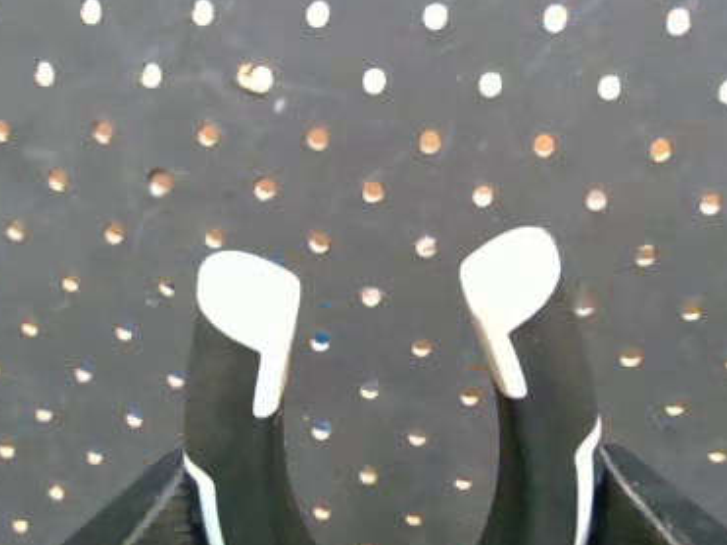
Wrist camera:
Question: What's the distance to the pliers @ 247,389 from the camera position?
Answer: The camera is 8.2 cm from the pliers @ 247,389.

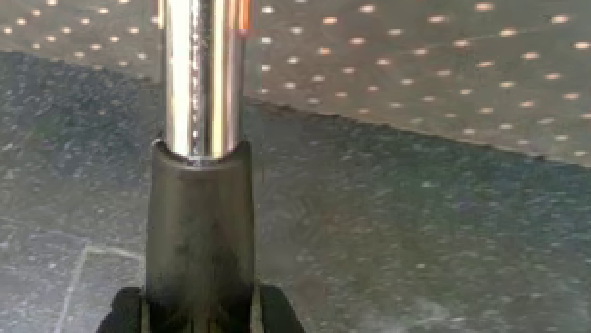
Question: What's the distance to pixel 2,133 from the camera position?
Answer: The camera is 32.9 cm from pixel 2,133.

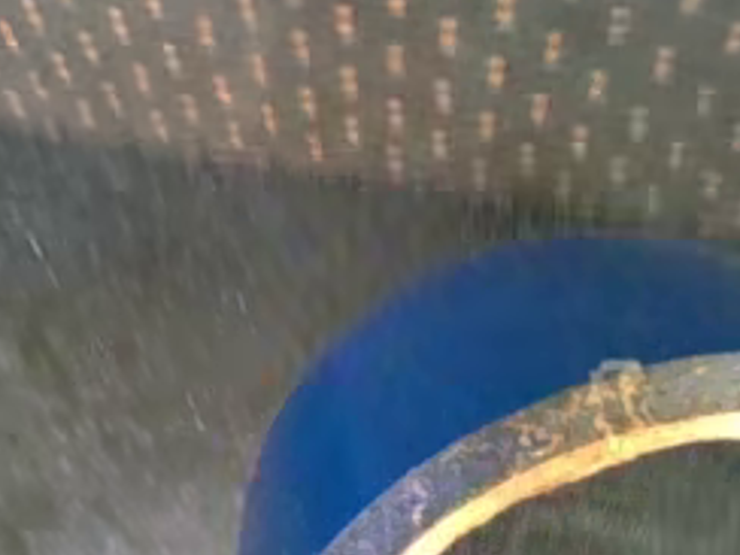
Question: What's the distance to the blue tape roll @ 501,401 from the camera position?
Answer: The camera is 7.0 cm from the blue tape roll @ 501,401.

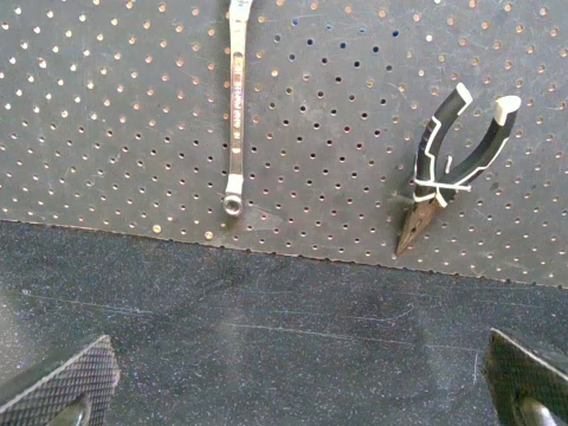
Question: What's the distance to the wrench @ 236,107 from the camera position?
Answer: The camera is 31.1 cm from the wrench @ 236,107.

